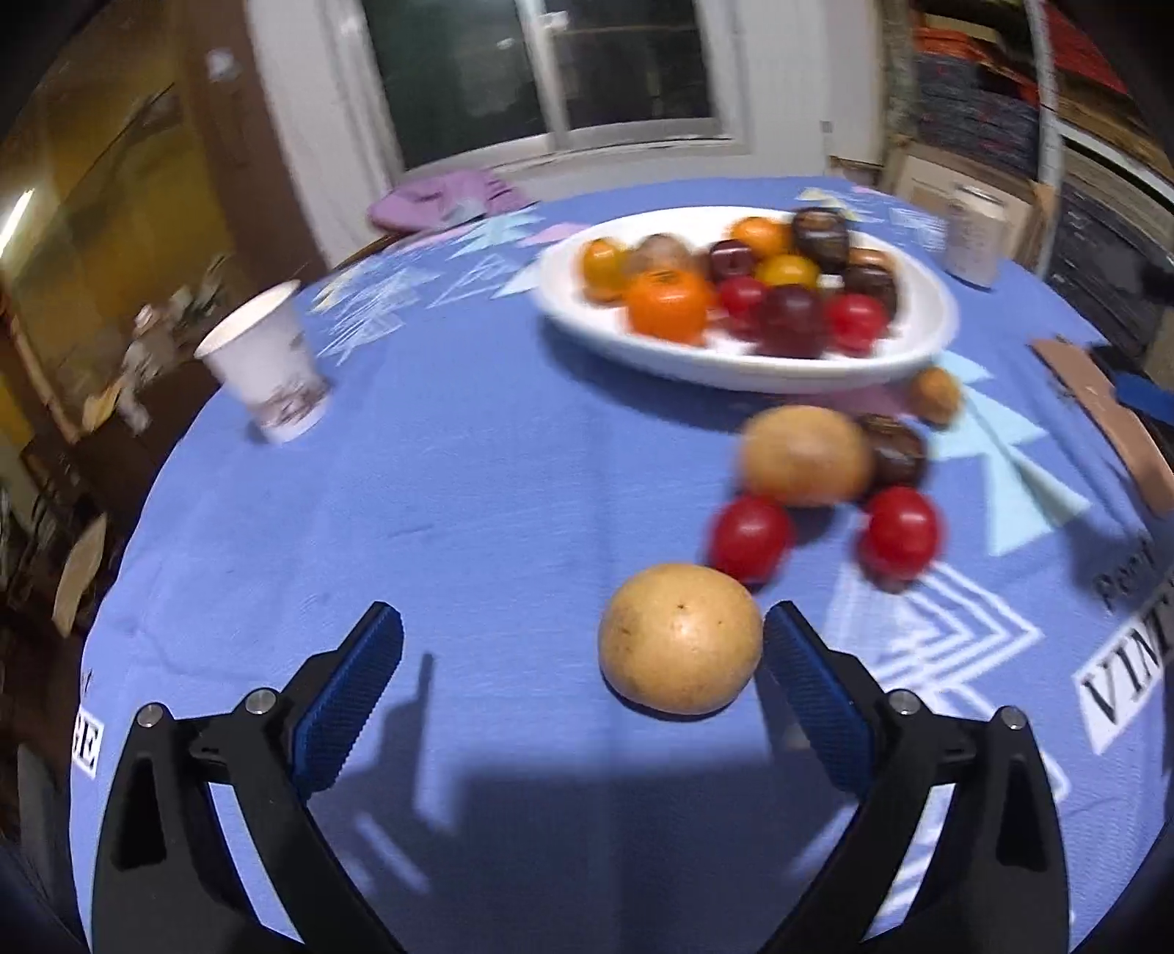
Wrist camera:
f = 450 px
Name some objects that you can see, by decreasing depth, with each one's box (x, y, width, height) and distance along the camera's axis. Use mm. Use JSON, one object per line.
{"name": "purple cloth", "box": [368, 170, 165, 63], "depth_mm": 892}
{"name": "orange fruit", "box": [729, 216, 61, 45], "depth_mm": 240}
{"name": "orange fruit", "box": [580, 238, 48, 66], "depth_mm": 237}
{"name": "dark brown fruit", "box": [707, 239, 50, 46], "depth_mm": 224}
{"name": "orange fruit", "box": [756, 255, 64, 36], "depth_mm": 206}
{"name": "white paper cup", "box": [195, 281, 134, 162], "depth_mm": 203}
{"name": "red tomato", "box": [718, 276, 50, 64], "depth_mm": 202}
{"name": "dark brown fruit", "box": [792, 208, 58, 66], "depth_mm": 195}
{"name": "orange fruit", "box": [624, 269, 88, 76], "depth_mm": 188}
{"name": "red tomato", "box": [825, 293, 64, 64], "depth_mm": 184}
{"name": "dark brown fruit", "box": [843, 264, 56, 57], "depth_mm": 183}
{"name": "dark brown fruit", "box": [759, 285, 69, 74], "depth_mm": 168}
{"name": "dark brown fruit", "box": [858, 414, 69, 80], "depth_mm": 129}
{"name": "red tomato", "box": [709, 495, 86, 91], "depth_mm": 122}
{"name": "yellow potato", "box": [740, 406, 134, 101], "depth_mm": 121}
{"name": "red tomato", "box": [858, 486, 84, 96], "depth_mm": 112}
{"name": "yellow potato", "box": [599, 564, 163, 152], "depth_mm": 101}

